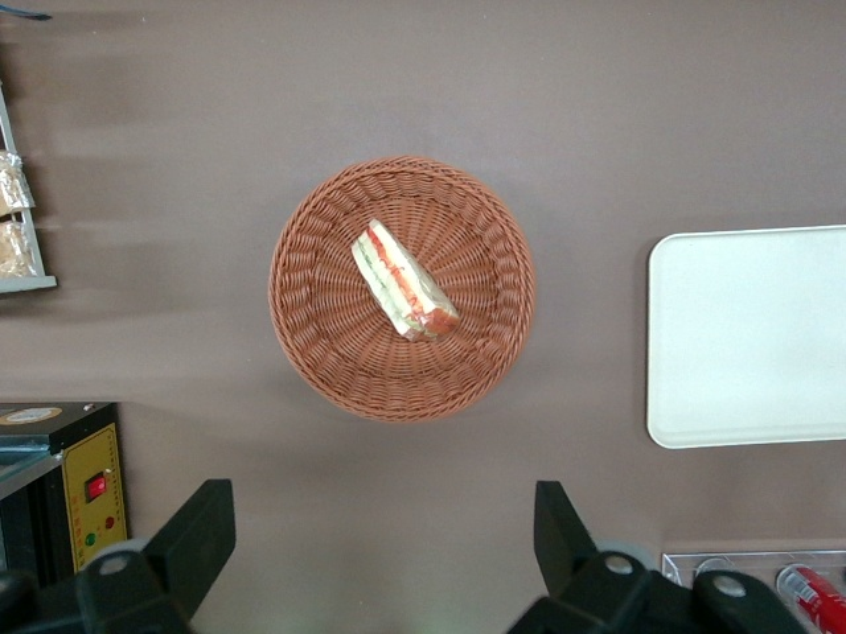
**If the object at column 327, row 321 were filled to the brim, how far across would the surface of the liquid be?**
Approximately 11 in.

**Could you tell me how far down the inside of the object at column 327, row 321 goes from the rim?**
Approximately 2 in.

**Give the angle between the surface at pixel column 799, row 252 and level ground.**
Approximately 0 degrees.

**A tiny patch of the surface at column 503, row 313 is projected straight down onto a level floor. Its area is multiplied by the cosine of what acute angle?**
Approximately 57 degrees.

